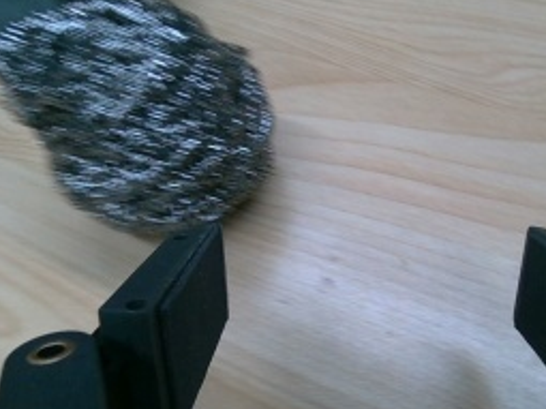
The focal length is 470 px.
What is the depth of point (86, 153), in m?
0.11
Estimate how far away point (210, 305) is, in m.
0.09
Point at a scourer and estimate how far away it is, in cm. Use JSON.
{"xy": [138, 120], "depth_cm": 11.0}
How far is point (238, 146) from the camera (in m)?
0.13
